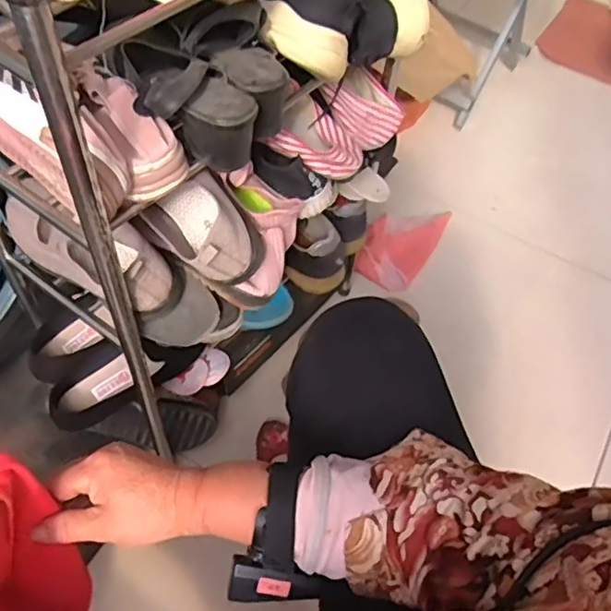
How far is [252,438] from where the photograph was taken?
38.98 inches

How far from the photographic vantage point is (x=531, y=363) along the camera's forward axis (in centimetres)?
122.2

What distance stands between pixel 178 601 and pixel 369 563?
1.945ft

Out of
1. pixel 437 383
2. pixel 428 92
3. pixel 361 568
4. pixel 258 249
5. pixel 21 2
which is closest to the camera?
pixel 21 2

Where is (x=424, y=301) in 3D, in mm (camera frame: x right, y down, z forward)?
(241, -8, 1226)

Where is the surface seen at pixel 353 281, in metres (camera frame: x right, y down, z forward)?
(0.098, -0.048, 1.239)

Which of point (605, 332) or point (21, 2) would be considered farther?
point (605, 332)

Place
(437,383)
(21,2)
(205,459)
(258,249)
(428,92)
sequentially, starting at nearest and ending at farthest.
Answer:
1. (21,2)
2. (437,383)
3. (258,249)
4. (205,459)
5. (428,92)

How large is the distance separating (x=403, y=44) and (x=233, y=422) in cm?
63.9

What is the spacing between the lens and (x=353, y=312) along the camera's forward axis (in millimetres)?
565

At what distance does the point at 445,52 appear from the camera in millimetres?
1531

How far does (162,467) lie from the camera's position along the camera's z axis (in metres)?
0.455

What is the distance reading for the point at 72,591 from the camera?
527 millimetres

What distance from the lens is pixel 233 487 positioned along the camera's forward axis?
0.443 metres

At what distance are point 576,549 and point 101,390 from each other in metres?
0.639

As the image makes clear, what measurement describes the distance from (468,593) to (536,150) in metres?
1.648

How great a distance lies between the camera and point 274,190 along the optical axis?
744 mm

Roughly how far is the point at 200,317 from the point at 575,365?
33.68 inches

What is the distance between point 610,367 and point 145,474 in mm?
1067

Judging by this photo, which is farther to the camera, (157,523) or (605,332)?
(605,332)

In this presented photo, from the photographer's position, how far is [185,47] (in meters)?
0.610

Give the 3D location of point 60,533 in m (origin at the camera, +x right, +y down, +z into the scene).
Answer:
(-0.179, 0.167, 0.439)

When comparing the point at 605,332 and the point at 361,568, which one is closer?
the point at 361,568
